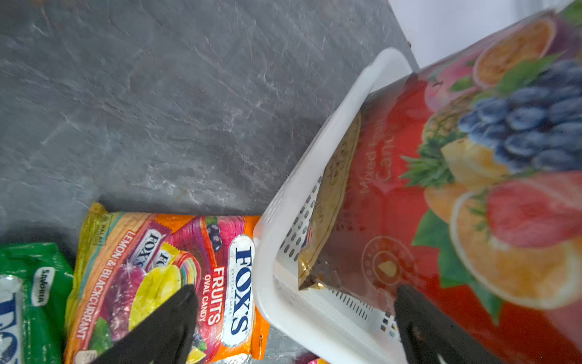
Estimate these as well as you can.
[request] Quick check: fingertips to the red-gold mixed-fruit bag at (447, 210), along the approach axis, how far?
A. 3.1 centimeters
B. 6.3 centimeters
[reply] A.
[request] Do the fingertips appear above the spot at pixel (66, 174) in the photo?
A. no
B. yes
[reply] A.
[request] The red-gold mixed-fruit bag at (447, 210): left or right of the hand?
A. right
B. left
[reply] A.
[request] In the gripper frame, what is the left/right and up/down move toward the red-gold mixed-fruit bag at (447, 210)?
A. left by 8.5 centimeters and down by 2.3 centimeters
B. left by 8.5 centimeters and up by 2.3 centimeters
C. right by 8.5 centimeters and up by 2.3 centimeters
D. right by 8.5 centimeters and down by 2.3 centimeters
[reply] C.
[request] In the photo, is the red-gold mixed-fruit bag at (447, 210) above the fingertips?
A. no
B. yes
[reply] B.
